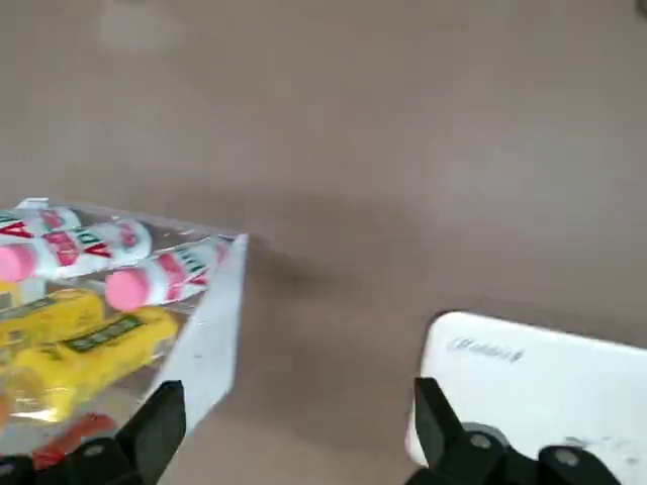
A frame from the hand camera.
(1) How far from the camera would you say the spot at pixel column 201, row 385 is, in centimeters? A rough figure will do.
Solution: 49
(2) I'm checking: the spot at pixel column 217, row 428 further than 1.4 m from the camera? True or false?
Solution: false
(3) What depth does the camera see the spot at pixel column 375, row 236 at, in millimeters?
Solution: 515
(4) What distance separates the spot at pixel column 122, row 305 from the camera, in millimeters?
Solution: 376
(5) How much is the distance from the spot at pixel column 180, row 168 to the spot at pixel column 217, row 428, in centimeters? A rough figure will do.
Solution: 40
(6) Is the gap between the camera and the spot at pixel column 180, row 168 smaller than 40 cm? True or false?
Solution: false
